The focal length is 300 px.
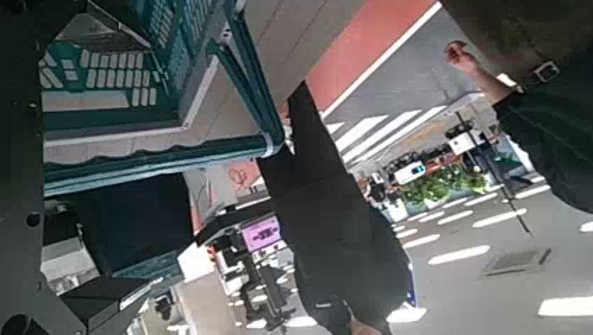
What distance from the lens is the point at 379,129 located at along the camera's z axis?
15.335 feet

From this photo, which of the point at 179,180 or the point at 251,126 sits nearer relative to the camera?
the point at 251,126

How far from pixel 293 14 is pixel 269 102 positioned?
32.5cm

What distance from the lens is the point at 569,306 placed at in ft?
8.595

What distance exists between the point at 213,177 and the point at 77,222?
1.251 meters

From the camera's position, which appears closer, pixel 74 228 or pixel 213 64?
pixel 213 64

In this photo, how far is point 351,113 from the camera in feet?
11.618

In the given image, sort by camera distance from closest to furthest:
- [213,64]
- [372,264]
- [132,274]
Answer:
[213,64] → [372,264] → [132,274]

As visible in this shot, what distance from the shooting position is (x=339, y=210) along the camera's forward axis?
1.297m

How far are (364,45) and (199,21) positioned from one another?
2260 mm

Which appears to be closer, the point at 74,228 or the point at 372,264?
the point at 372,264

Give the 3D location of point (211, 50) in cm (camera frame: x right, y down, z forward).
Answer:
(-7.5, -10.4, 26.1)

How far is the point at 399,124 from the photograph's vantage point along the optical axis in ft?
16.105

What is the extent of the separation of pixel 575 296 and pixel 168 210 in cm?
370.1

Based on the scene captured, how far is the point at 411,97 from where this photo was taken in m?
3.807

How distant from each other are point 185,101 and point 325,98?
2.658m

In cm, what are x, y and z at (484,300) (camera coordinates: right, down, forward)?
(214.8, 150.4, 347.3)

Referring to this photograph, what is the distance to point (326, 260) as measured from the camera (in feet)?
4.185

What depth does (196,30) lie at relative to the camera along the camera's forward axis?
280 millimetres

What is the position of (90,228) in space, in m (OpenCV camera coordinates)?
(-1.513, 0.417, 2.187)

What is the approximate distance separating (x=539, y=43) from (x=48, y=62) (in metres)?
0.993

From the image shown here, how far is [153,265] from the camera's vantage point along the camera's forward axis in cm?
226.2

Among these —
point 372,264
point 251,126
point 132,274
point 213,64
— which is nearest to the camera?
point 213,64
